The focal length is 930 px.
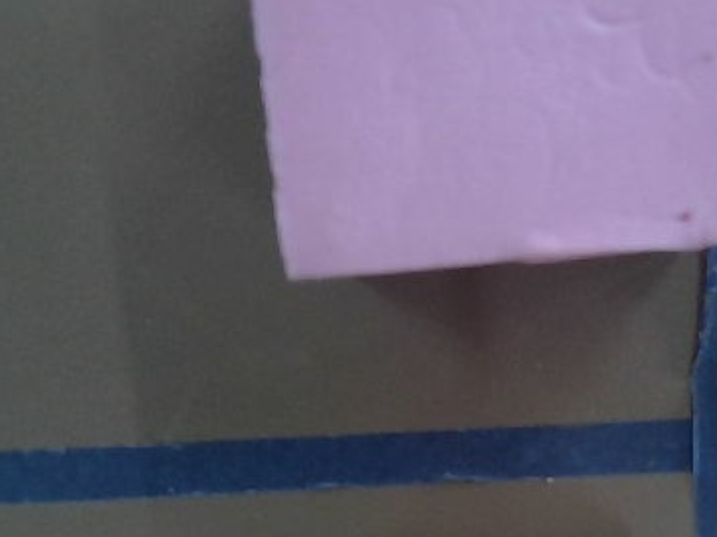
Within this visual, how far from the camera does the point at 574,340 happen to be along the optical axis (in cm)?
16.4

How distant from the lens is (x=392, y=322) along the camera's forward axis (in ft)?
0.549

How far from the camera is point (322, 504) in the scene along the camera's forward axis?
16.9 centimetres

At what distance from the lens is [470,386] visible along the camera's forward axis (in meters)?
0.166

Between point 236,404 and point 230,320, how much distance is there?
0.015 meters

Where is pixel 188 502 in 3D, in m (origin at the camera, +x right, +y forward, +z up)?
(-0.031, 0.171, -0.043)

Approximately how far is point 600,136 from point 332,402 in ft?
0.266

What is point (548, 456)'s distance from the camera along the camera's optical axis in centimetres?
16.5

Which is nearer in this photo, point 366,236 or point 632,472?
point 366,236

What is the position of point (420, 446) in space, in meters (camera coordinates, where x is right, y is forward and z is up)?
(0.011, 0.167, -0.032)

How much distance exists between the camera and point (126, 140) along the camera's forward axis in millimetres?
172

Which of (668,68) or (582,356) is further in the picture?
(582,356)

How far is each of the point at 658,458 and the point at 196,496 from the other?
8.5 centimetres

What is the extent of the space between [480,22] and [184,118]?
3.07 inches

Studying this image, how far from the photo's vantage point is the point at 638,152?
4.14 inches

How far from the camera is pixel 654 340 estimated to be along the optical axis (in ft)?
0.535
